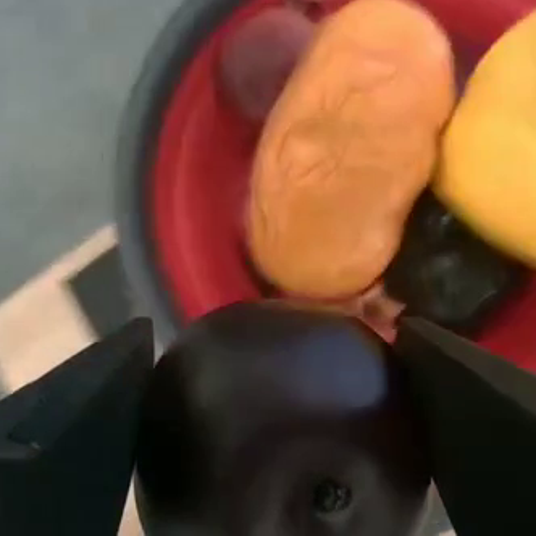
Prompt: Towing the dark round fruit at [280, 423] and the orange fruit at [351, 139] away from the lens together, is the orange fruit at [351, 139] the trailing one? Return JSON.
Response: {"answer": "no"}

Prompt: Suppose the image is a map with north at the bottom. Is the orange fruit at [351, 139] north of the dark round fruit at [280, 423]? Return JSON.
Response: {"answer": "no"}

